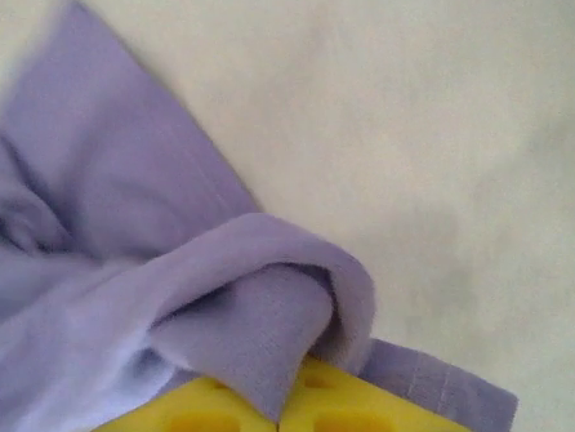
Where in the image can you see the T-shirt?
[121, 271]

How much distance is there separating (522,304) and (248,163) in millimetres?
159

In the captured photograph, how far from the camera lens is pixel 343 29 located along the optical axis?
0.904 ft

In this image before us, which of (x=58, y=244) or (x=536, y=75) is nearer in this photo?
(x=536, y=75)

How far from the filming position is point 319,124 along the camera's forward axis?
278mm

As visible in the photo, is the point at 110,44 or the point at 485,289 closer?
the point at 485,289

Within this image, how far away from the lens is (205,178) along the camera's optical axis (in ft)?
0.95

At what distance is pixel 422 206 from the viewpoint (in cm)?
26.4

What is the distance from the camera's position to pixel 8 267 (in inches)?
10.96

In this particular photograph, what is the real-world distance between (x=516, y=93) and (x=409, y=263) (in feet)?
0.33

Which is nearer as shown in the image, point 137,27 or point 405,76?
point 405,76

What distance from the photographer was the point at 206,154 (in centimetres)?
28.9

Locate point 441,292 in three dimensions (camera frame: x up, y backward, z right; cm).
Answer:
(-3.8, -26.0, 7.8)

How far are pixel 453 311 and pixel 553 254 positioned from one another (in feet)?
0.18

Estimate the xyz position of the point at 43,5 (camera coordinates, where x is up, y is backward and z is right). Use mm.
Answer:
(141, -326, -164)

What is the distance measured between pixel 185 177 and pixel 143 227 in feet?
0.12

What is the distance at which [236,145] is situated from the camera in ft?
0.95

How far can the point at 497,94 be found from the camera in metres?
0.26
